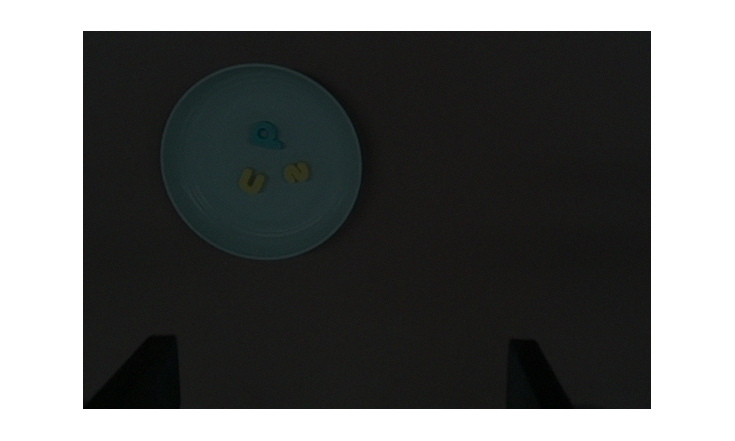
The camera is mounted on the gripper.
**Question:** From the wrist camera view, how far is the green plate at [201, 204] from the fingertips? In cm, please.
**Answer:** 44.9 cm.

